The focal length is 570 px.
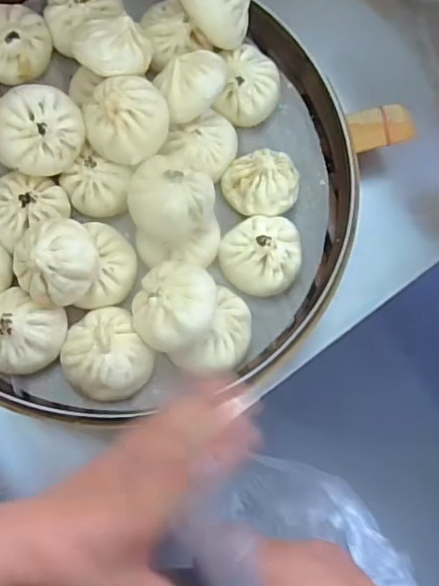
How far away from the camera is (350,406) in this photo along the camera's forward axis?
5.043 feet

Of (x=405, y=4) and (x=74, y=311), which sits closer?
(x=74, y=311)

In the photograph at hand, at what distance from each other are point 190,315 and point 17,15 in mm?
377

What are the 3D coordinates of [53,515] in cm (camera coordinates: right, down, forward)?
(-9.8, 12.9, 32.1)

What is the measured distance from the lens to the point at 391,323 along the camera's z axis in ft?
4.999

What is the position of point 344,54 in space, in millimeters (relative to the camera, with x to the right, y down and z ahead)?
(161, -320, 789)

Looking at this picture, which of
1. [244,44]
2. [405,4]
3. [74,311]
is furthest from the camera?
[405,4]

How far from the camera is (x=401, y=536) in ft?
5.025

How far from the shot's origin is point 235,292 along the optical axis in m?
0.594

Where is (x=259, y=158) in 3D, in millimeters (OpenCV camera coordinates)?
(37, -140, 603)

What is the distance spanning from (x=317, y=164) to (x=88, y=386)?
34.8cm

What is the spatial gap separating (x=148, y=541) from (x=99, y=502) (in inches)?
1.46

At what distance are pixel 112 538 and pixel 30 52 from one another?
0.504m

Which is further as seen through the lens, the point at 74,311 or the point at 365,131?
the point at 365,131

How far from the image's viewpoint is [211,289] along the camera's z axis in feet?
1.750

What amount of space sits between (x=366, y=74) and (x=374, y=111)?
11.4 centimetres

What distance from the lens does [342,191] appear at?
642 mm

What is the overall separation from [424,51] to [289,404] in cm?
100.0

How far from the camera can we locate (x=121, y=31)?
0.565 metres

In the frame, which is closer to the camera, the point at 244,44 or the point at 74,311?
the point at 74,311

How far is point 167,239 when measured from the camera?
21.91 inches

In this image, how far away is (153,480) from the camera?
336 millimetres

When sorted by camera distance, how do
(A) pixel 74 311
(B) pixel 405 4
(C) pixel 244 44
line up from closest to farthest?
(A) pixel 74 311 < (C) pixel 244 44 < (B) pixel 405 4
